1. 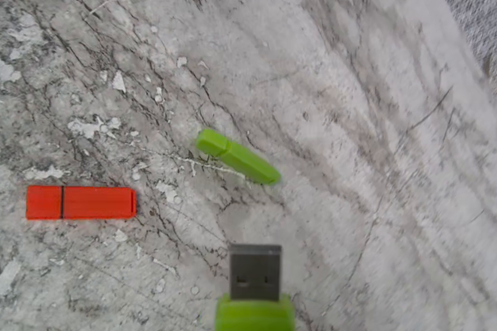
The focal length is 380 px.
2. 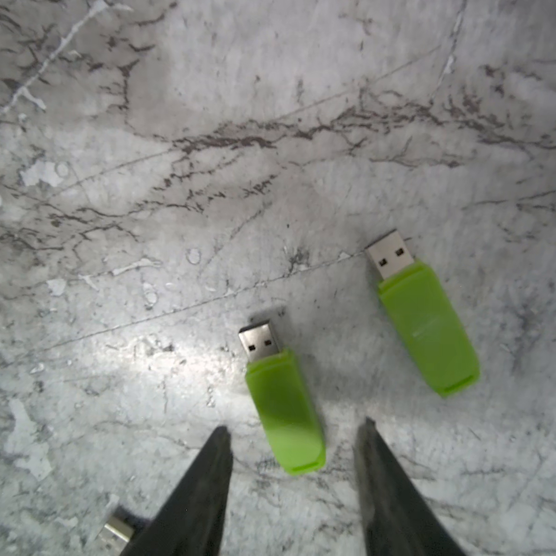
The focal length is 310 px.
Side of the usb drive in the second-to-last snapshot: left.
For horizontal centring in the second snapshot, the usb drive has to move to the left.
